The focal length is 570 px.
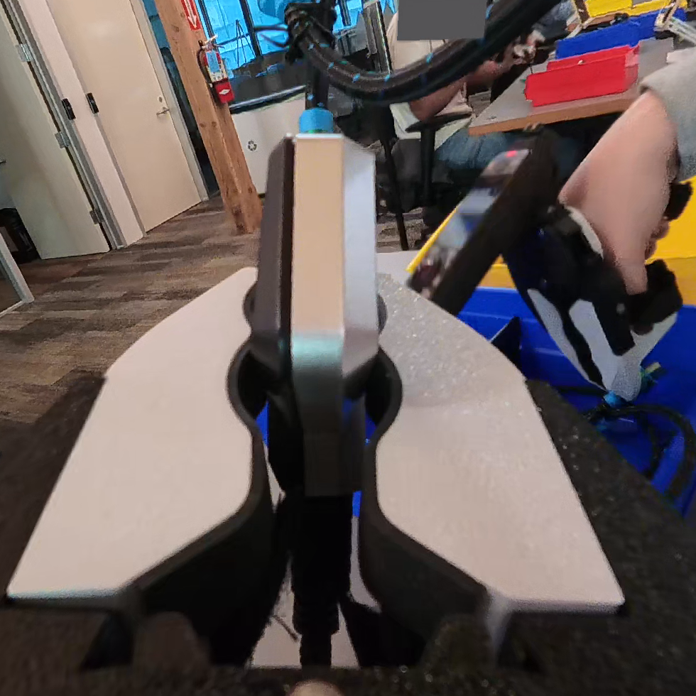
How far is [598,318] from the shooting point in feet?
1.166

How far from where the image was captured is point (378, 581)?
0.252 feet

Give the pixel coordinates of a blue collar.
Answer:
(317, 122)

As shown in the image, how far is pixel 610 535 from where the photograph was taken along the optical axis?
0.073 metres

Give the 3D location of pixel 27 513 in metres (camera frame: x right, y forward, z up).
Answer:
(-0.040, 0.070, -0.020)

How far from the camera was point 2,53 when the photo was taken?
3979mm

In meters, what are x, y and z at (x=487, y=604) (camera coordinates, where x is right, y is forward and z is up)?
(0.015, 0.066, -0.028)

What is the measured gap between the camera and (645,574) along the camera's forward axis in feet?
0.227

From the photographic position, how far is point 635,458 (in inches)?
17.10

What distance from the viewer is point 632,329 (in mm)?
368

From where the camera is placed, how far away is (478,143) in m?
2.000
